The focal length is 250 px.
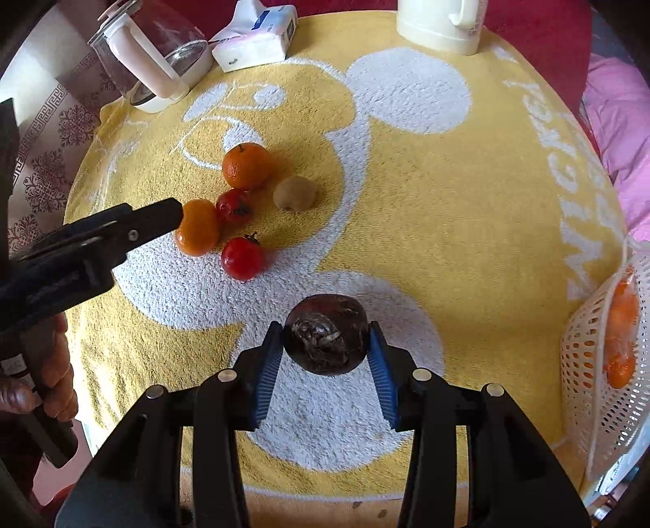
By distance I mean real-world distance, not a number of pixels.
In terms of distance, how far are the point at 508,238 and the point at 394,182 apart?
101mm

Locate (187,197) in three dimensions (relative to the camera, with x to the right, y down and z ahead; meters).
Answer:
(-0.128, -0.065, 0.206)

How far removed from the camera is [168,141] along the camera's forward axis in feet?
0.748

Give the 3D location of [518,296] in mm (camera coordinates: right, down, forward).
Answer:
(145, 22, 142)

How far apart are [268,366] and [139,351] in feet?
0.595

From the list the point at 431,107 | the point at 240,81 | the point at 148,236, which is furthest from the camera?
the point at 240,81

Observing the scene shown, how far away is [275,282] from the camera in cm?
17.4

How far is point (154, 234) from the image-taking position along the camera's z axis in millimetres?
111

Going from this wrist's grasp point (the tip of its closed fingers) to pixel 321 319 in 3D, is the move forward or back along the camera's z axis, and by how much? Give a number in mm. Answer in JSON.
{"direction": "back", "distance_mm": 21}

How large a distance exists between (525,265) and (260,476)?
0.261 meters

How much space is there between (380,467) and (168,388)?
18.2 centimetres

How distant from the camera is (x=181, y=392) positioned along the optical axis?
7.1 centimetres

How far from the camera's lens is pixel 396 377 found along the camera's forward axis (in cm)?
7.7

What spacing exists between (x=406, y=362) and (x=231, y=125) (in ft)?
0.827

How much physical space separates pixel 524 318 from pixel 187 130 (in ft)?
1.217

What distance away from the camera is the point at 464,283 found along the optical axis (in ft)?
0.500

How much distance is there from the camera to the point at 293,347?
4.41 inches

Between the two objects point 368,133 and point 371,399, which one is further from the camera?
point 368,133

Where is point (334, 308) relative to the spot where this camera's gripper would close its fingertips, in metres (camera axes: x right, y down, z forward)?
(0.004, -0.018, -0.017)

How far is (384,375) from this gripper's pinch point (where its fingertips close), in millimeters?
51

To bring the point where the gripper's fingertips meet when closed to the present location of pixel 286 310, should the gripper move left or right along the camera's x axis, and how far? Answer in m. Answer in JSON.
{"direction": "left", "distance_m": 0.025}

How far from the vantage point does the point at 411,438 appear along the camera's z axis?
13.2cm

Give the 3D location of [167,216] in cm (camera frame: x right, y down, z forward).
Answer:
(-8.6, -2.8, 11.8)

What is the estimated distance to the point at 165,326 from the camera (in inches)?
7.15

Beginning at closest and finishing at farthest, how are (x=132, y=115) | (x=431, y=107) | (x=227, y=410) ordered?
(x=227, y=410) → (x=431, y=107) → (x=132, y=115)

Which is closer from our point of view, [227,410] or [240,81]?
[227,410]

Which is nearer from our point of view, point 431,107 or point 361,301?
point 361,301
